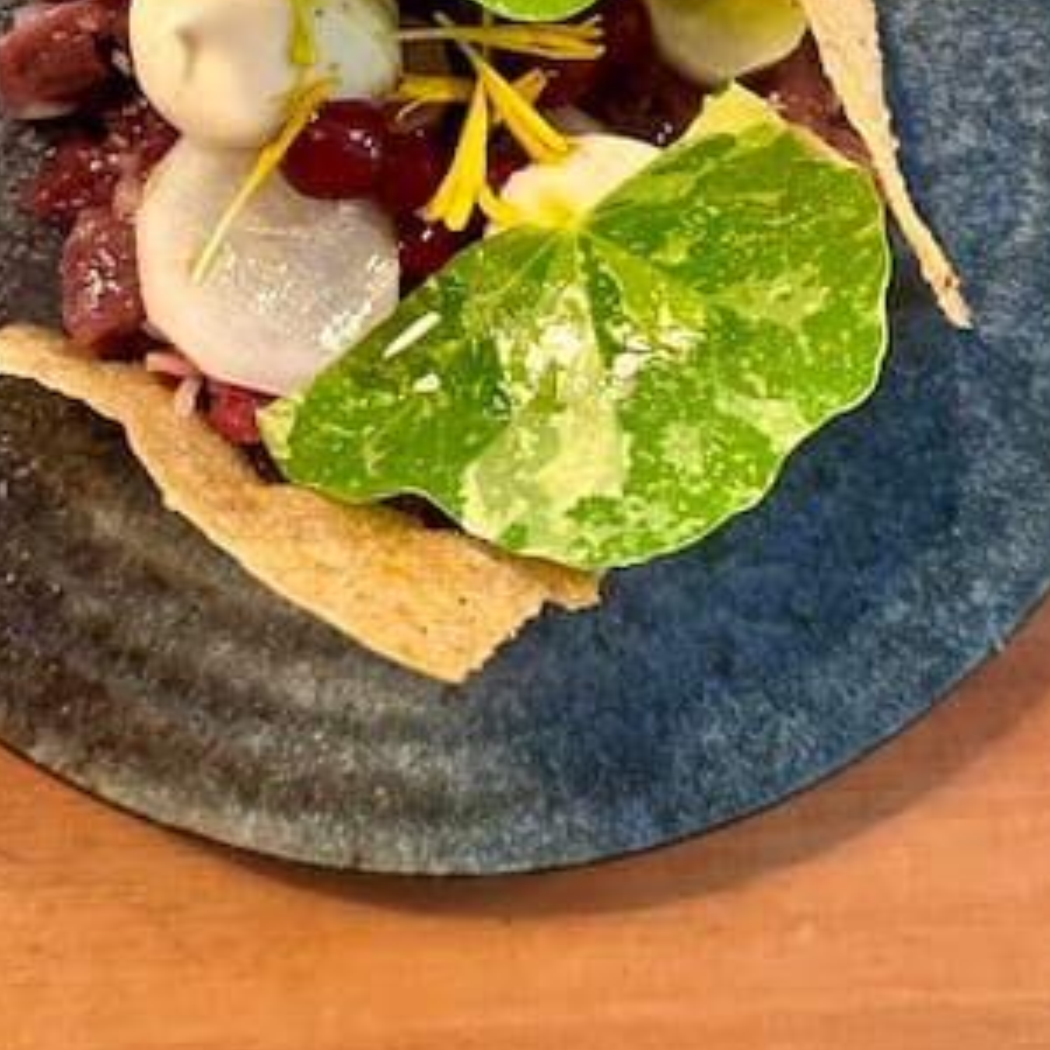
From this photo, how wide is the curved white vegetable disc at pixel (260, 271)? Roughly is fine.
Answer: 3 cm
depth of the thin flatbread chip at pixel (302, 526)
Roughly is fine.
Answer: 45 cm
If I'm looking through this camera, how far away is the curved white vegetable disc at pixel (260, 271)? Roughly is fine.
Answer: 47 cm
